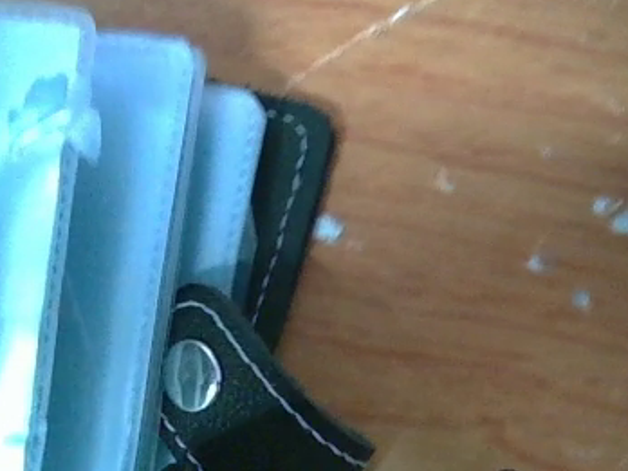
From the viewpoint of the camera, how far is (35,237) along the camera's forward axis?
8.1 centimetres

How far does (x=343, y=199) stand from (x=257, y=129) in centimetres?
1.7

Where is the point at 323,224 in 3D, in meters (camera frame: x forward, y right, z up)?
(0.104, 0.002, 0.002)

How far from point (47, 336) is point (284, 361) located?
3.7 centimetres

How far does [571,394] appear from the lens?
0.306ft

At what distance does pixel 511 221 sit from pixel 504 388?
0.02m

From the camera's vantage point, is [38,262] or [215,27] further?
[215,27]

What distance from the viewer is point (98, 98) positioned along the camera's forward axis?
0.09 metres

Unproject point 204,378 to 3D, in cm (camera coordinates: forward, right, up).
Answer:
(9.1, -1.4, -1.8)

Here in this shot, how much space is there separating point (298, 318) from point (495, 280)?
29mm

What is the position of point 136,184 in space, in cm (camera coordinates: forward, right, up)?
(9.0, -2.2, 0.6)

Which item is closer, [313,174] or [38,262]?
[38,262]

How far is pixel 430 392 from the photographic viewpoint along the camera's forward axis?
0.325 feet

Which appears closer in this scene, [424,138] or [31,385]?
[31,385]

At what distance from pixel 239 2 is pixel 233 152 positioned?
0.094 feet

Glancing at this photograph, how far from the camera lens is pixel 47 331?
0.08 metres

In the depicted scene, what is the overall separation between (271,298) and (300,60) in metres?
0.04

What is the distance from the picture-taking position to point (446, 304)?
99 mm

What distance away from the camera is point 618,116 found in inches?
3.64

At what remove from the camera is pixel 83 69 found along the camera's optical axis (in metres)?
0.09

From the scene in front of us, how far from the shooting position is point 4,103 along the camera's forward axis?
8.4 centimetres
